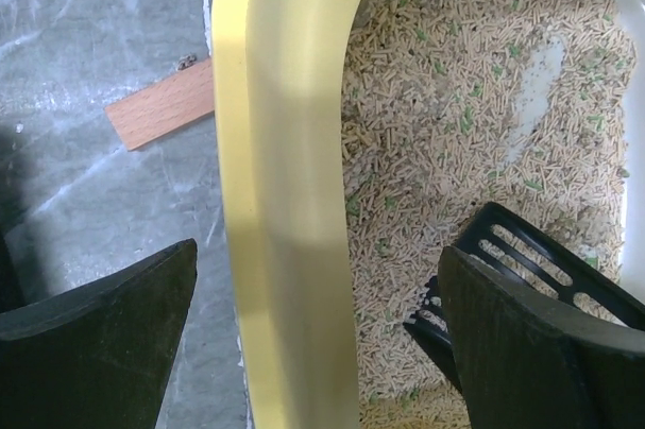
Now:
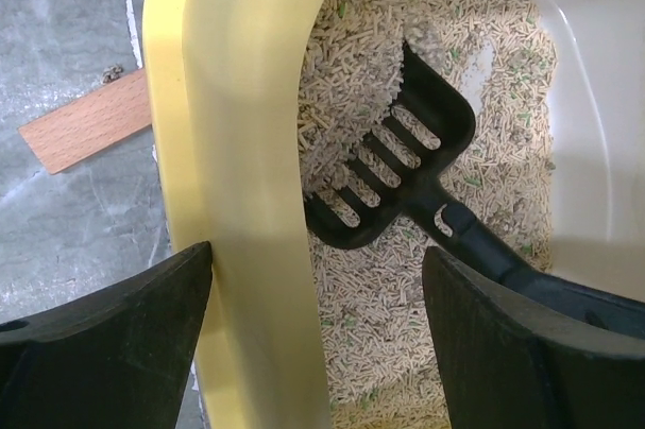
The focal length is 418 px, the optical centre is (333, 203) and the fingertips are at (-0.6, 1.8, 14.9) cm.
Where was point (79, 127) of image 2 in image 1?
[154, 109]
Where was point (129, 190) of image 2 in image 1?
[194, 170]
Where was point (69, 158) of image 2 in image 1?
[144, 137]
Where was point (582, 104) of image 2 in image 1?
out of view
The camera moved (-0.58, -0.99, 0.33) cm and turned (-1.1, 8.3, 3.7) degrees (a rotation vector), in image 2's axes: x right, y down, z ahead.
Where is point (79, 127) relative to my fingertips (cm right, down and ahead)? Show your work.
In image 1: (154, 109)
Lens distortion: small
Corrected for the turn = (154, 109) rotated by (1.1, -8.3, -3.7) degrees = (69, 108)
Parallax in y = 108 − 127 = -19 px
Pixels from centre = 108 − 203 = -95 px
Depth = (focal length × move down − pixels from centre × move ahead) ÷ parallax = (418 × (-0.99) − (-95) × 0.33) ÷ (-19) = (-413.82 − (-31.35)) ÷ (-19) = -382.47 ÷ (-19) = 20.1 cm
Right of the camera ≈ -12.4 cm
Down from the camera ≈ -3.7 cm
Offset = (right, down, depth) − fingertips = (-12.4, -3.7, 20.1) − (-0.6, 1.8, 14.9) = (-11.8, -5.5, 5.2) cm
Would the fingertips close on that exact spot? no
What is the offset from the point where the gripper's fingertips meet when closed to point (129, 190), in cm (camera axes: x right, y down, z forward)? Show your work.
In image 1: (194, 170)
Lens distortion: small
Corrected for the turn = (194, 170) rotated by (1.1, -8.3, -3.7) degrees = (120, 171)
Parallax in y = 171 − 190 = -19 px
Pixels from centre = 171 − 203 = -32 px
Depth = (focal length × move down − pixels from centre × move ahead) ÷ parallax = (418 × (-0.99) − (-32) × 0.33) ÷ (-19) = (-413.82 − (-10.56)) ÷ (-19) = -403.26 ÷ (-19) = 21.2 cm
Right of the camera ≈ -10.5 cm
Down from the camera ≈ -0.7 cm
Offset = (right, down, depth) − fingertips = (-10.5, -0.7, 21.2) − (-0.6, 1.8, 14.9) = (-9.9, -2.5, 6.3) cm
Would the fingertips close on that exact spot? no
